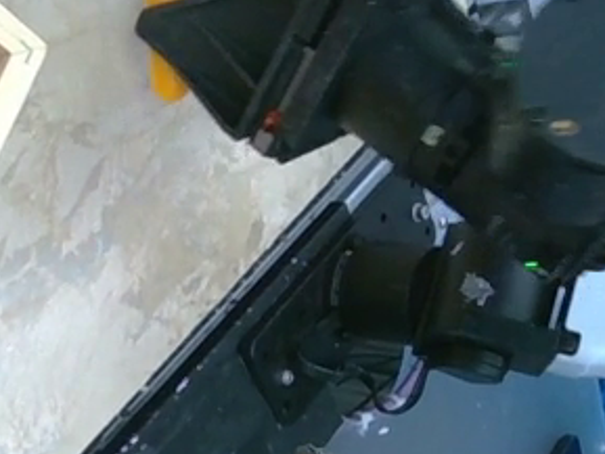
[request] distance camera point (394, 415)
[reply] approximately 65.9 cm
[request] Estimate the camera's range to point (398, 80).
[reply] approximately 33.6 cm
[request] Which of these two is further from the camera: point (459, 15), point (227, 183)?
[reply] point (227, 183)
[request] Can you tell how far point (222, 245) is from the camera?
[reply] approximately 50.7 cm
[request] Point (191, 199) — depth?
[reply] approximately 48.4 cm
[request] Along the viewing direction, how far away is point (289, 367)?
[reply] approximately 55.4 cm
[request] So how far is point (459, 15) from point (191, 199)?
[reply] approximately 19.2 cm
